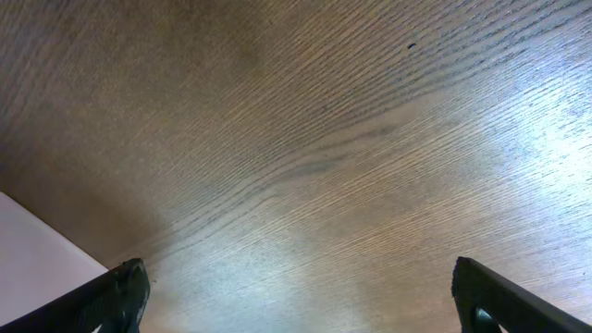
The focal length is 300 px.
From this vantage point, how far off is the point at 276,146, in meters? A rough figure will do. It's roughly 0.21 m from the lens.
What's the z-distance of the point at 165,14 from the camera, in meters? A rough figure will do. It's roughly 0.18 m from the lens.
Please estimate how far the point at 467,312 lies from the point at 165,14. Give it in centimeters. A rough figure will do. About 20 cm.
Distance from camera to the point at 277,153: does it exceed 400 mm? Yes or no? no
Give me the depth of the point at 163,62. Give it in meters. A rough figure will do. Somewhere near 0.19 m.
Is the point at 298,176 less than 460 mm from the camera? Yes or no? yes
